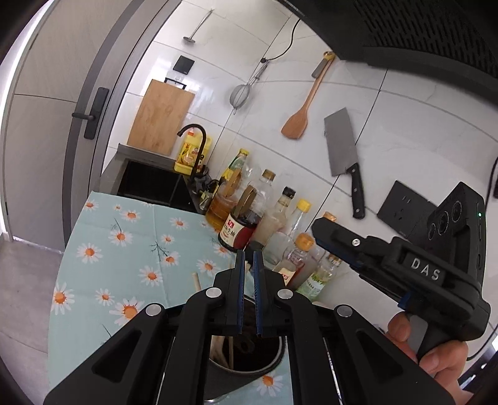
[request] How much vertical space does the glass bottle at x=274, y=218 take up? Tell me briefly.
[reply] Its top is 24.5 centimeters up.
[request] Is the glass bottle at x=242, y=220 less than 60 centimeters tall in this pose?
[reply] yes
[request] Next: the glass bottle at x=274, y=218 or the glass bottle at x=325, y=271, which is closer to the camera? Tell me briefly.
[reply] Should be the glass bottle at x=325, y=271.
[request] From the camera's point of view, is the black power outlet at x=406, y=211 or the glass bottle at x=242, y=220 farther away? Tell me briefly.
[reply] The glass bottle, by depth.
